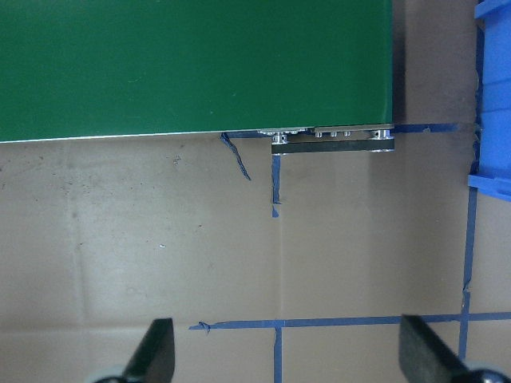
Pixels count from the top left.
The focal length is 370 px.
Query: Side offset from my fingertips to the blue bin at (492, 179)?
1) 24 cm to the right
2) 24 cm to the left
Result: 1)
Query: By how much should the gripper move forward to bring its tips level with the blue bin at (492, 179)?
1) 24 cm
2) 34 cm
Result: 1)
